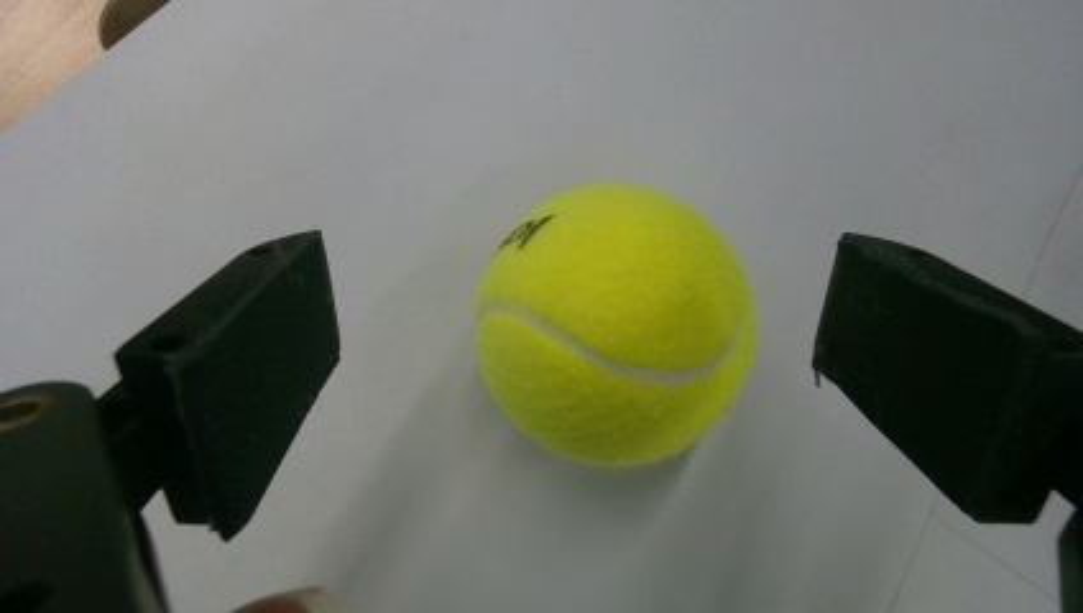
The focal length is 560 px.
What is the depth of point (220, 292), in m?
0.074
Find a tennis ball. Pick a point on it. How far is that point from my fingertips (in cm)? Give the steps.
Where the fingertips would meet: at (566, 282), depth ≈ 10.8 cm
Tennis ball: at (619, 310), depth ≈ 10.7 cm
Forward = object depth − fingertip depth = 10.7 − 10.8 = -0.1 cm
Right of the fingertips ≈ 1.0 cm
Down from the fingertips ≈ 0.5 cm
Straight-line distance = √(forward² + right² + down²) = √((-0.1)² + 1.0² + 0.5²) = 1.1 cm
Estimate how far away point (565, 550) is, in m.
0.153
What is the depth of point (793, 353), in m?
0.176
